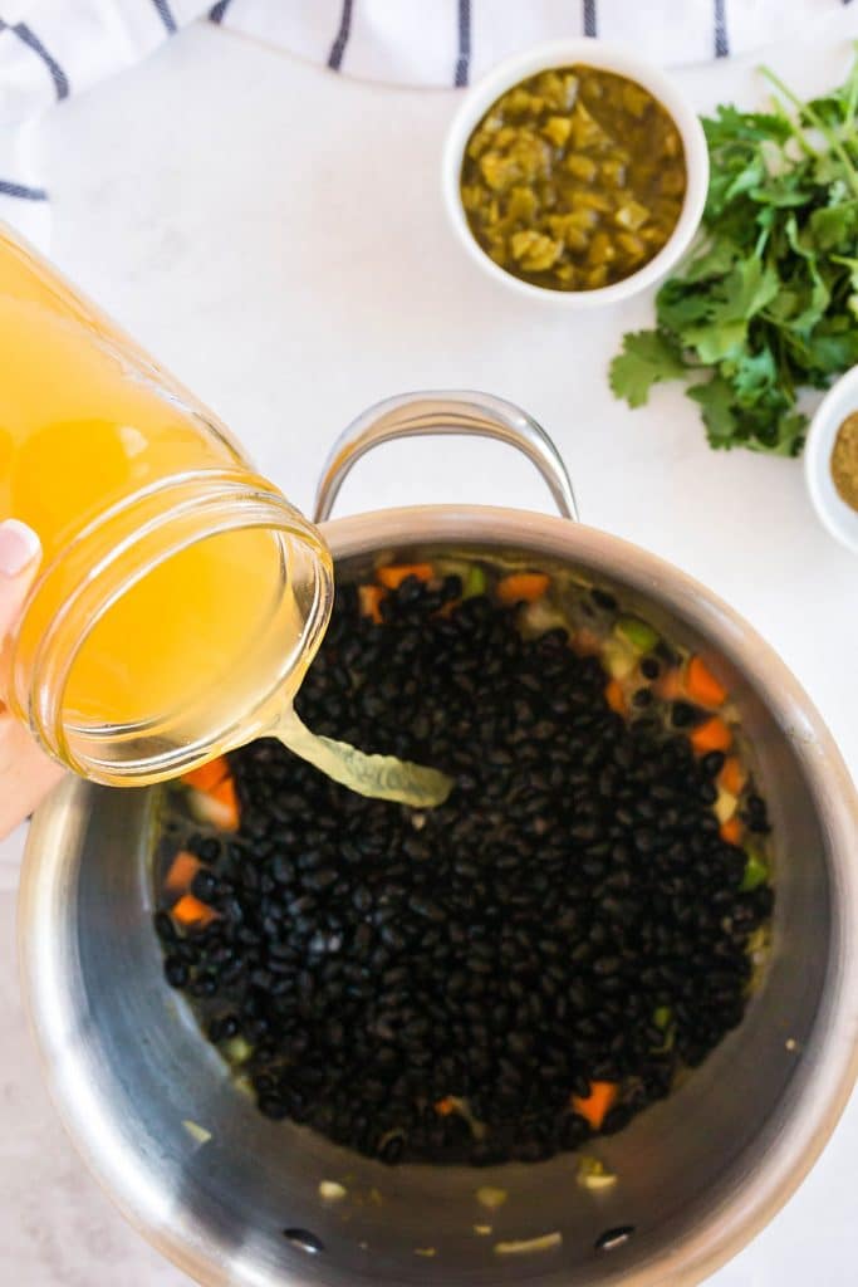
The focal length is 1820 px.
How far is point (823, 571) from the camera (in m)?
0.635
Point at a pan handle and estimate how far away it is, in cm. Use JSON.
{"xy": [444, 422], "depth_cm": 56.0}
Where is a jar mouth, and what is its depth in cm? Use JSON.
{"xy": [122, 576], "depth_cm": 44.5}
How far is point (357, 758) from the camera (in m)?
0.610
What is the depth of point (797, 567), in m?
0.635
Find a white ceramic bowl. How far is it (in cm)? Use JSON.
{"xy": [608, 64], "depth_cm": 61.1}
